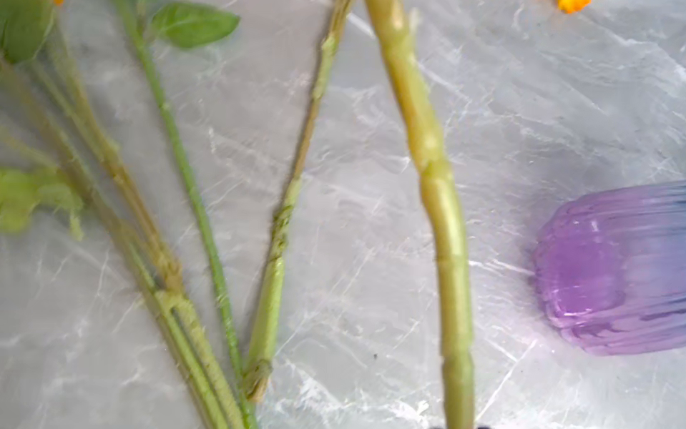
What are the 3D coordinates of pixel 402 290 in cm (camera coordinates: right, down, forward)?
(4.2, 4.7, 32.5)

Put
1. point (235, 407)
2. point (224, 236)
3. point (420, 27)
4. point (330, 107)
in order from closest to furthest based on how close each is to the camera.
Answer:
1. point (235, 407)
2. point (224, 236)
3. point (330, 107)
4. point (420, 27)

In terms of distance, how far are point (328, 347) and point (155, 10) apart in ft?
0.76

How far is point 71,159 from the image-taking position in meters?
0.32

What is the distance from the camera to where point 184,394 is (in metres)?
0.30

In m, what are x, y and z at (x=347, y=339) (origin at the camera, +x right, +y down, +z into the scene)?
(0.006, 0.073, 0.317)

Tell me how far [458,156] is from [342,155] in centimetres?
8.5

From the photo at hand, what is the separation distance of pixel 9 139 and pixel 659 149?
1.513 ft

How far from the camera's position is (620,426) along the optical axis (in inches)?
12.65

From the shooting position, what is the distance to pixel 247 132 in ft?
1.10

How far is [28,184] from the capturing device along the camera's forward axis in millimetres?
310

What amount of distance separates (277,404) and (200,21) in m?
0.23

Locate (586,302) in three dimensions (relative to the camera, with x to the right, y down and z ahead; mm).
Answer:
(156, 54, 285)

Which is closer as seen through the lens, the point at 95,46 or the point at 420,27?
the point at 95,46

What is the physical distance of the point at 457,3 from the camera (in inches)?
14.93

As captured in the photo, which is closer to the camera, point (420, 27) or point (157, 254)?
point (157, 254)

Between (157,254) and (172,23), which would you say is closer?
(157,254)

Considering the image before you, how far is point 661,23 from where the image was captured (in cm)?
40.5

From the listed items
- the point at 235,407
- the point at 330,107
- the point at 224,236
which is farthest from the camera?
the point at 330,107

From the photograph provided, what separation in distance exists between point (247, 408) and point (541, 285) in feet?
0.66

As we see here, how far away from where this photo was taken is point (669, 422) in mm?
325

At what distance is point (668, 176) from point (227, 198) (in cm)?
35.6

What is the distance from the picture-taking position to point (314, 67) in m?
0.35
